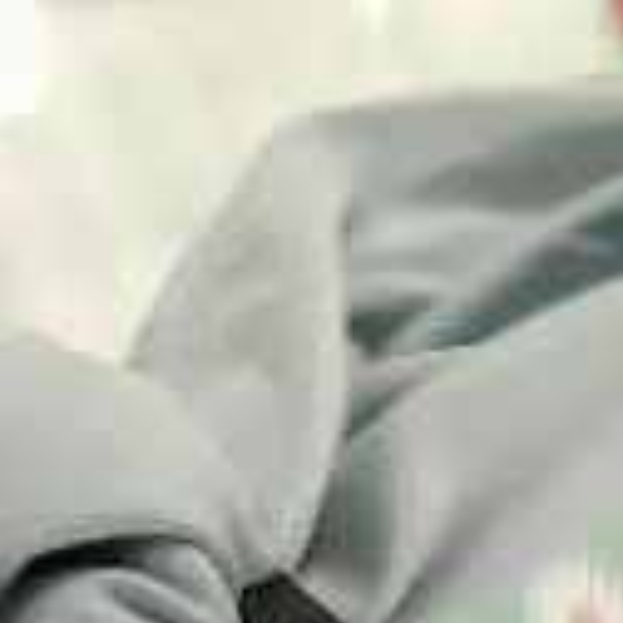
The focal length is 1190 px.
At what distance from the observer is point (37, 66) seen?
68.0 centimetres

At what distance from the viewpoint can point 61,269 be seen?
0.633 metres

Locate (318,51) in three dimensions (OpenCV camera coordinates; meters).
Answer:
(0.004, -0.171, 0.803)

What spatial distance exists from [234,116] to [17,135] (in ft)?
0.479

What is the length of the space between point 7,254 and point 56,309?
38 millimetres

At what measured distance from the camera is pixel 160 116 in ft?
2.331

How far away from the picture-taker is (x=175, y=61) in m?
0.734

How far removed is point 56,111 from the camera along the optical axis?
67.3cm

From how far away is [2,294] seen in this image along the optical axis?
609mm

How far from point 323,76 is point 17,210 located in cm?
25.2

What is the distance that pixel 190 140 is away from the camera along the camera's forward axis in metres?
0.714

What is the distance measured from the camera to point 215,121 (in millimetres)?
730

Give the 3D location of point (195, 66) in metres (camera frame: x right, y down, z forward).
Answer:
(-0.072, -0.150, 0.740)

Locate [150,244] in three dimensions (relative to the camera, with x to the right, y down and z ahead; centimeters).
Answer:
(-9.0, -3.8, 66.8)

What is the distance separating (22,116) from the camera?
0.660m
